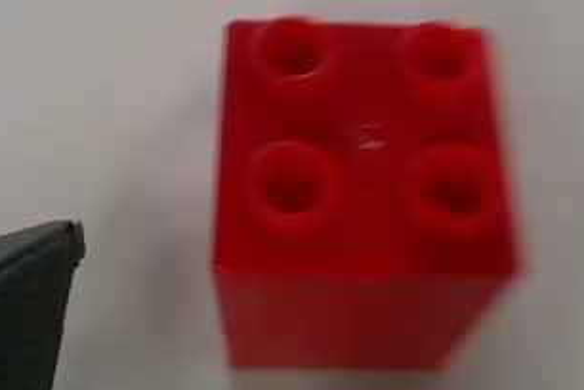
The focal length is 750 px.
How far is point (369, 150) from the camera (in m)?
0.090
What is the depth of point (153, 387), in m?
0.107
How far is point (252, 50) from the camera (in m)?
0.092
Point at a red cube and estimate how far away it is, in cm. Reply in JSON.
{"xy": [367, 194], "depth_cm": 8.7}
